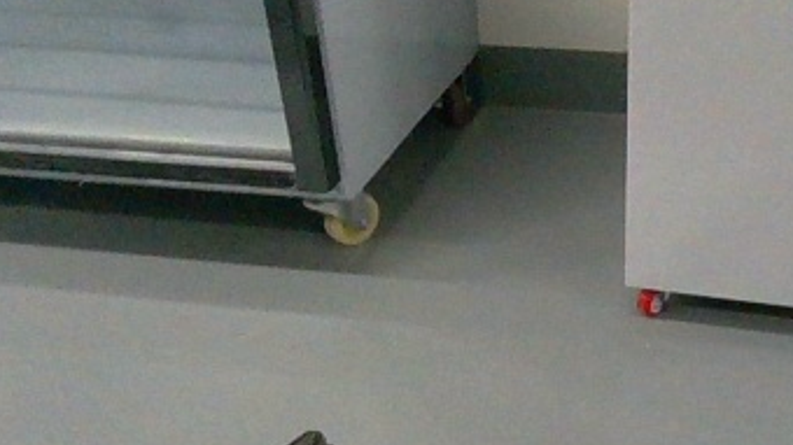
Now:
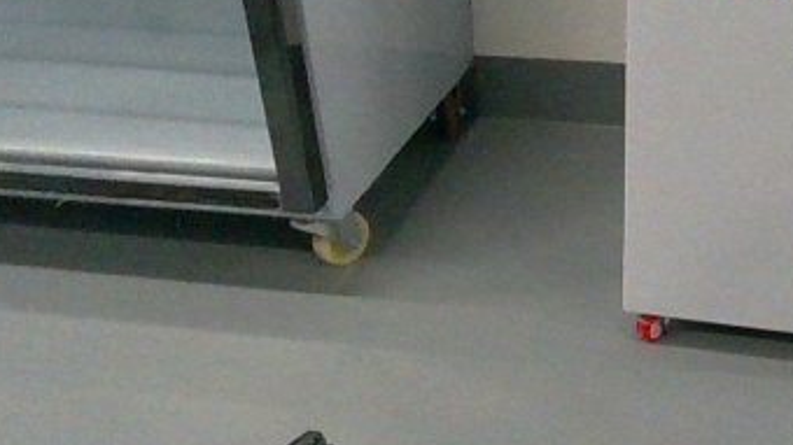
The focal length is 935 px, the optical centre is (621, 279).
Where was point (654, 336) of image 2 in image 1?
[654, 311]
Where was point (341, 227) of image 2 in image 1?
[352, 207]
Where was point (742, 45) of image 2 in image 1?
[740, 30]
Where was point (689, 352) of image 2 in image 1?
[688, 327]
